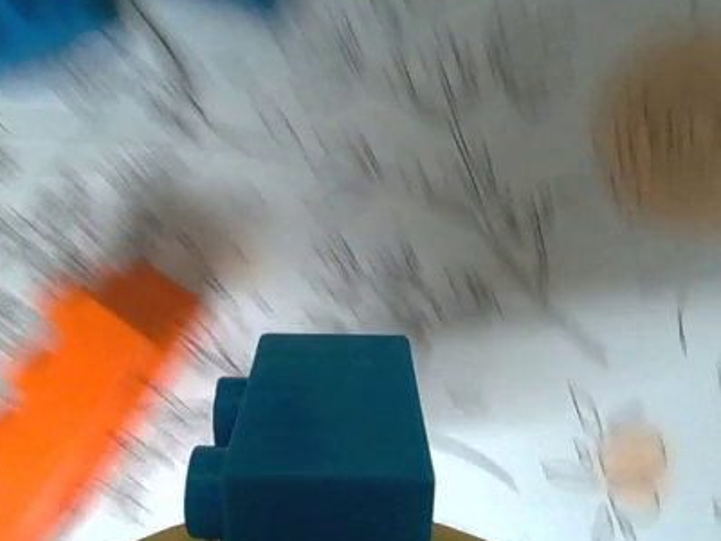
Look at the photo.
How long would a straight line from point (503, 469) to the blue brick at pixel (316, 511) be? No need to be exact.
0.09m

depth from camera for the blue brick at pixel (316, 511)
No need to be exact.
0.07m

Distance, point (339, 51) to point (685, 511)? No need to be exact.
0.12m

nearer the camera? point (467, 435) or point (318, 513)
point (318, 513)

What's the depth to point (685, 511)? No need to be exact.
0.15m

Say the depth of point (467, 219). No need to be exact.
0.14m

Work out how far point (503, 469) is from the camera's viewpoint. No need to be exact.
0.15m

